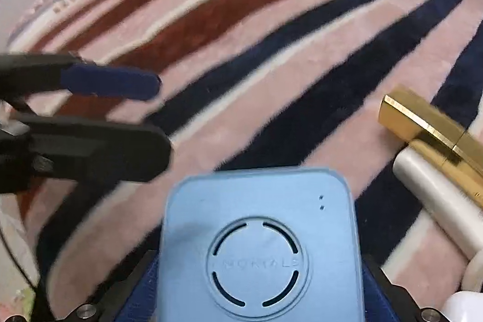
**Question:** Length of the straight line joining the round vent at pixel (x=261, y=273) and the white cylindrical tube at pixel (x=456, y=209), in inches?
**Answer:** 4 inches or so.

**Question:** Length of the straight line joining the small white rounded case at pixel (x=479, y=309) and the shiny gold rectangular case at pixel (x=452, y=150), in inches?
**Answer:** 3 inches or so.

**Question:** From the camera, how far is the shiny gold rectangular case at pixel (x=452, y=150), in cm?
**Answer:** Its depth is about 11 centimeters.

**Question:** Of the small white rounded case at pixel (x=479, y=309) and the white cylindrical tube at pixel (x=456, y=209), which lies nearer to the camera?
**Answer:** Closer: the small white rounded case

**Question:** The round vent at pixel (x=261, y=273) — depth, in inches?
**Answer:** Around 4 inches.

